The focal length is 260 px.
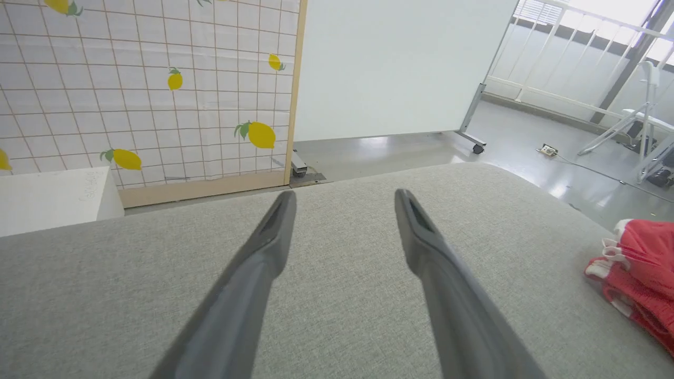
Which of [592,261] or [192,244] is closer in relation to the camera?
[192,244]

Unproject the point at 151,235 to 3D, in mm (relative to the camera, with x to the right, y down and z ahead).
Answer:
(-163, 50, 226)

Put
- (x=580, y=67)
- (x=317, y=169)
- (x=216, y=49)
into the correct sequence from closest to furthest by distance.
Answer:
(x=216, y=49) → (x=317, y=169) → (x=580, y=67)

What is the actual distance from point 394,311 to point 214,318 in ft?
0.570

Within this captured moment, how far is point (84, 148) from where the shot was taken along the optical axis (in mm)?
561

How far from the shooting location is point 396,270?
0.233m

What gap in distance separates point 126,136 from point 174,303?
0.589 meters

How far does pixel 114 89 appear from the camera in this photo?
20.87 inches

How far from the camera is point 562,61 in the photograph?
258.2 centimetres

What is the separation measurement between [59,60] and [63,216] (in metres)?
0.297

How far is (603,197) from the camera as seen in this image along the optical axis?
53.69 inches

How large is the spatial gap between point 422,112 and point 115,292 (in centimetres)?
133.3

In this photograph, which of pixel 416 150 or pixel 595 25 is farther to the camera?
pixel 595 25

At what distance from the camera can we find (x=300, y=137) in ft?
3.383

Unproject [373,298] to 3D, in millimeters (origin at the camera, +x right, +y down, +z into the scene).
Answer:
(31, 96, 205)

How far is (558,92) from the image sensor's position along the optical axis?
106.62 inches

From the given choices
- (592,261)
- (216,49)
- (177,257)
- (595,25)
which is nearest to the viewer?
(177,257)

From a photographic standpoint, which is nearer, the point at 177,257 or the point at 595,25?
the point at 177,257

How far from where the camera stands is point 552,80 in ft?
8.819

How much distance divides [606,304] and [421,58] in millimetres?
1080

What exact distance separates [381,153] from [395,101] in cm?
25.2

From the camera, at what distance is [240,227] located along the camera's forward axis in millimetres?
253

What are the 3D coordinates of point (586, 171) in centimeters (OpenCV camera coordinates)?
(165.1, -5.1, 161.8)
